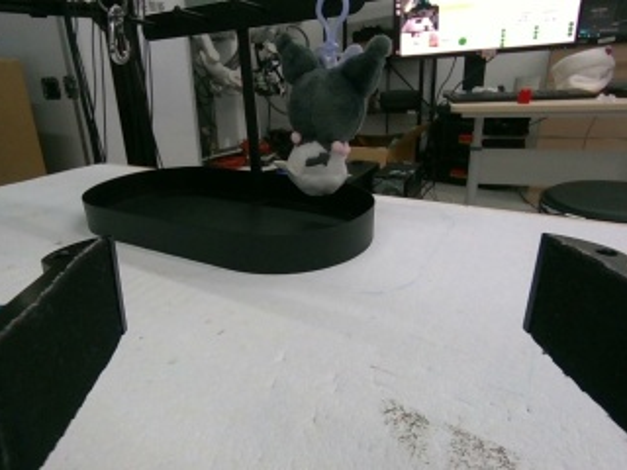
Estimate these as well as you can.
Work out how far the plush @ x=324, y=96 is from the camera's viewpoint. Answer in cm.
34.2 cm.

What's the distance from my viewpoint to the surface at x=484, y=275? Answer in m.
0.290 m.

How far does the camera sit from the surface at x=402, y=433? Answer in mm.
167 mm.

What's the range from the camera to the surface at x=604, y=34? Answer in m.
1.464 m.

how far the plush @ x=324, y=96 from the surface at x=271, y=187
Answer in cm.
12.5 cm.

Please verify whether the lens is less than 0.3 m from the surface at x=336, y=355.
Yes.

